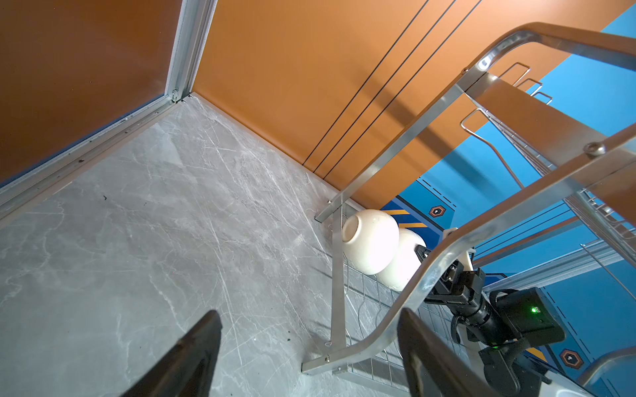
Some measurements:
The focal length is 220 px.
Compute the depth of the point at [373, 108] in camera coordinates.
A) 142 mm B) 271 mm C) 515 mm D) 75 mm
C
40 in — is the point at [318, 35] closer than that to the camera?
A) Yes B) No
A
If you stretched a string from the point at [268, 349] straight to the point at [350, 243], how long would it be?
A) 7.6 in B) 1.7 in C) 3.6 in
A
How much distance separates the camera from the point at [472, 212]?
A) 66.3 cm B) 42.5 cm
A
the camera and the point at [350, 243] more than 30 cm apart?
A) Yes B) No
A
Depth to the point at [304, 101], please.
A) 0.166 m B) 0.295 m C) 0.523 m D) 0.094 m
C
